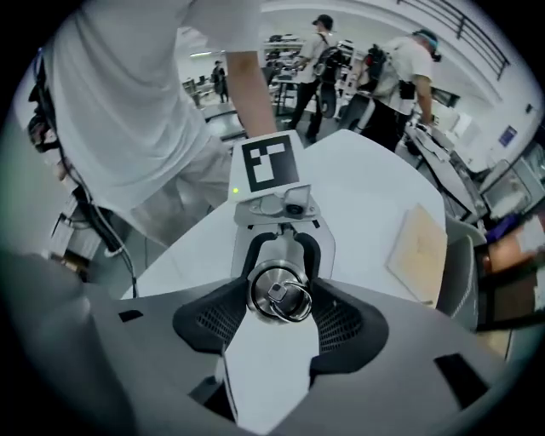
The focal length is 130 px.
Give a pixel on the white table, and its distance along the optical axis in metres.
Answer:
(366, 197), 0.311 metres

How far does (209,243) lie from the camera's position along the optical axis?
257 millimetres

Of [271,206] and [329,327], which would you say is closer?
[329,327]

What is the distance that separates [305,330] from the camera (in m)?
0.174

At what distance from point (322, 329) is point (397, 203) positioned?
416 mm

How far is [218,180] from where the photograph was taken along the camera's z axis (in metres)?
0.430

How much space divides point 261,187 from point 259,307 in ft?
0.369

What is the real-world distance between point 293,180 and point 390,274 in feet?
0.952

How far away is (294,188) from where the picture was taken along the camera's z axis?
12.6 cm

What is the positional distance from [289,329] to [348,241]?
206 millimetres

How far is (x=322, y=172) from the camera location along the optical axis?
35.7cm

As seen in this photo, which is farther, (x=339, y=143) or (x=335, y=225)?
(x=339, y=143)

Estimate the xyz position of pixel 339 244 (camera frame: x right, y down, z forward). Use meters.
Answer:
(0.127, 0.059, 0.250)

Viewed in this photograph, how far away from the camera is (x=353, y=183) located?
336 mm

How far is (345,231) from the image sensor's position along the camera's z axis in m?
0.264

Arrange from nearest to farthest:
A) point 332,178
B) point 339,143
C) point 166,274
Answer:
point 166,274
point 332,178
point 339,143

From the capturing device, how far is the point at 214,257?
9.56 inches

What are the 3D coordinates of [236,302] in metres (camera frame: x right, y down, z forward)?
(-0.030, 0.061, 0.079)
